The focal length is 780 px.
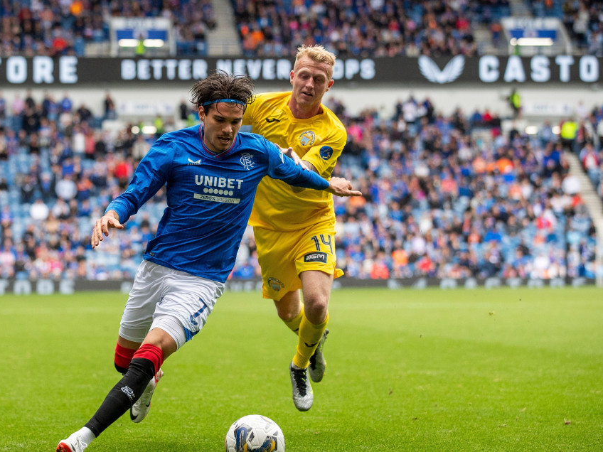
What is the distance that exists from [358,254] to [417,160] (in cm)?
591

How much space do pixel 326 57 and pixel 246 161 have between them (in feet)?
5.27

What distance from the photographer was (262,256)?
7.27 metres

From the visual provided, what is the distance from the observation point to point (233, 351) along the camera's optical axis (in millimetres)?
11078

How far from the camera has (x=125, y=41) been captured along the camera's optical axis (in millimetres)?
30977

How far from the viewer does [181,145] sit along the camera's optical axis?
5392 millimetres

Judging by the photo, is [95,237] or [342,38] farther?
[342,38]

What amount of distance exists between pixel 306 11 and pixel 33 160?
1385cm

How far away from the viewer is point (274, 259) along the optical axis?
7.17 meters

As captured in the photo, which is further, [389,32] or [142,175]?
[389,32]

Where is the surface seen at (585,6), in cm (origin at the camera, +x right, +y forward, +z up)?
(1284, 3546, 995)

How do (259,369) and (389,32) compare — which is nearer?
(259,369)

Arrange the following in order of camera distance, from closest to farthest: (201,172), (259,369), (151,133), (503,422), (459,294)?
1. (201,172)
2. (503,422)
3. (259,369)
4. (459,294)
5. (151,133)

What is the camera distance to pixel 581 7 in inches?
1391

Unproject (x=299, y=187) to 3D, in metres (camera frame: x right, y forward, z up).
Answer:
(-0.02, 6.44, 0.32)

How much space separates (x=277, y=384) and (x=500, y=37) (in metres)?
29.1

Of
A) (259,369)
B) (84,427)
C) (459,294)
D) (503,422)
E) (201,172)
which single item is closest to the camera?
(84,427)

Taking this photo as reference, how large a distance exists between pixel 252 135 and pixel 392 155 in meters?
23.8

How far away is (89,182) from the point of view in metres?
25.8

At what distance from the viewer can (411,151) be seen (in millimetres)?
29730

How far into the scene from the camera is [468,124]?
105 ft

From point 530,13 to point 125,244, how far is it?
21895 mm

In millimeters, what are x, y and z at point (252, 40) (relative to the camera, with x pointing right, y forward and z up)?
(-1993, 31658, 7573)
